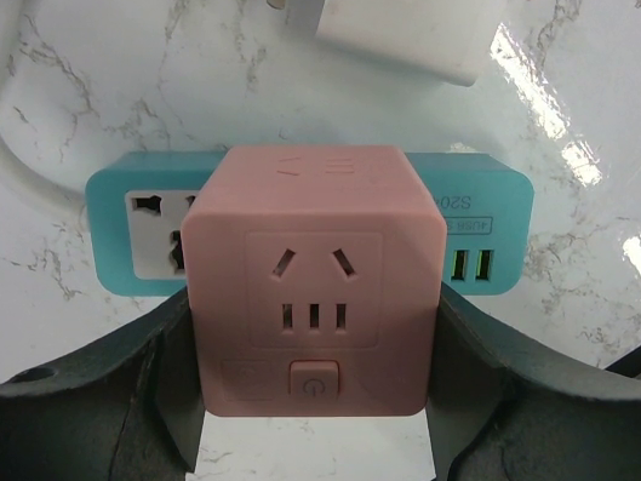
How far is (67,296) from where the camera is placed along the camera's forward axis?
0.21m

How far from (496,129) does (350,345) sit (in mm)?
120

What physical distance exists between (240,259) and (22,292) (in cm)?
15.4

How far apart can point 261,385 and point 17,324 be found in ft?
0.51

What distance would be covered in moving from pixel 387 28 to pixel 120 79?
4.04 inches

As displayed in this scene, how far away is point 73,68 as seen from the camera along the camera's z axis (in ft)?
0.58

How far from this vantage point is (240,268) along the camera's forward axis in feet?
0.35

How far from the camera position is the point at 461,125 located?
7.41 inches

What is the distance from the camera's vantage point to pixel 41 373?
2.98 inches

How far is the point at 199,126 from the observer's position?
0.19 meters

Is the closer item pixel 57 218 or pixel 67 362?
pixel 67 362

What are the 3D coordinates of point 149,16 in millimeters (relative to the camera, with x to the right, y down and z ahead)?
(-63, -83, 171)

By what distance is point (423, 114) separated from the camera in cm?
18.6

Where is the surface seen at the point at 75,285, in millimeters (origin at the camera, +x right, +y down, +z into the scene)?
(-107, 20, 208)

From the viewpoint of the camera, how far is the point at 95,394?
2.64 inches

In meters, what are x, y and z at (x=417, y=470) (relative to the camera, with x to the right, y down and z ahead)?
(0.051, 0.121, 0.252)

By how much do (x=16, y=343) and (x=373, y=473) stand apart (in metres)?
0.19

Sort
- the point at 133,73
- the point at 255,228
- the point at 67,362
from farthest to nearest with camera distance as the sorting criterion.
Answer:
the point at 133,73, the point at 255,228, the point at 67,362

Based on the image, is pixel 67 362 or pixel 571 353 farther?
pixel 571 353

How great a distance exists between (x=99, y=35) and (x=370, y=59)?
10.1 cm

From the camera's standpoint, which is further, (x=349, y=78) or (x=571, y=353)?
(x=571, y=353)

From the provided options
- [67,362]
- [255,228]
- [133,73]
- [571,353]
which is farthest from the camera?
[571,353]

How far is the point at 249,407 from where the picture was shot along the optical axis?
0.400 ft
